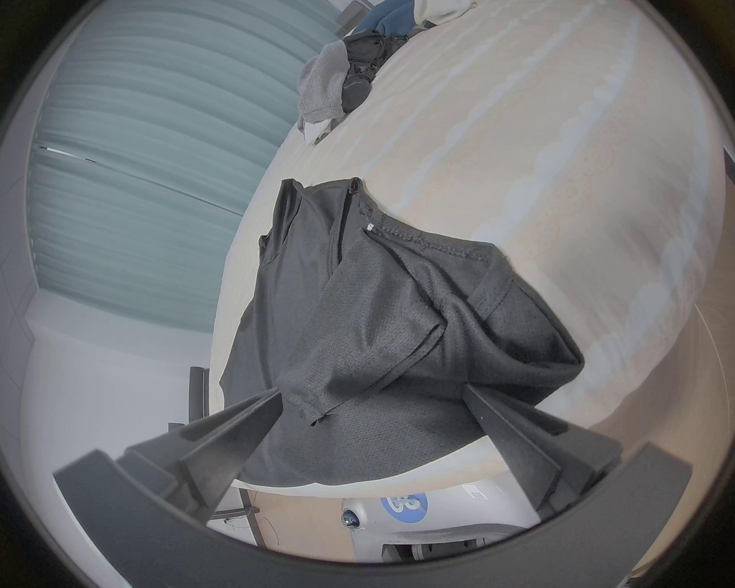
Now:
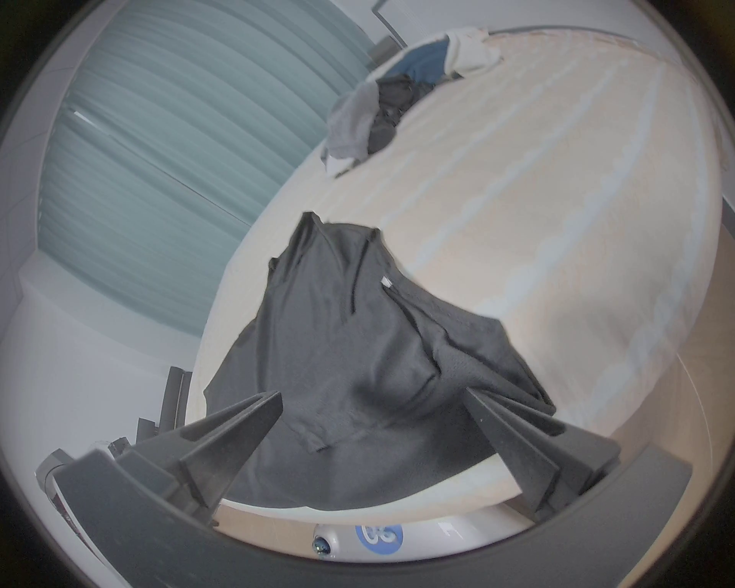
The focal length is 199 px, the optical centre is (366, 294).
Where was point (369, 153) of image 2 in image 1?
[345, 111]
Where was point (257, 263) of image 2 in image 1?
[251, 247]
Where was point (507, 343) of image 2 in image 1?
[511, 273]
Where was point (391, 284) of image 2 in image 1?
[373, 226]
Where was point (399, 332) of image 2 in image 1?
[387, 276]
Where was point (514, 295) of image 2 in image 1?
[515, 213]
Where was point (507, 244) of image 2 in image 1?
[498, 162]
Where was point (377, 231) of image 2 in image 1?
[357, 181]
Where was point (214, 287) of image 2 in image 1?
[219, 282]
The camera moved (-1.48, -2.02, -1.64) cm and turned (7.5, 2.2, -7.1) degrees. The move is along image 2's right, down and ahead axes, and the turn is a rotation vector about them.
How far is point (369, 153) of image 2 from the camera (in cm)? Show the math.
In image 1: (345, 111)
Lens distortion: too large to triangulate
Estimated depth ~ 33.2 cm
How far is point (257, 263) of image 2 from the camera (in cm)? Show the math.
In image 1: (251, 247)
Lens distortion: too large to triangulate
Estimated depth ~ 55.5 cm
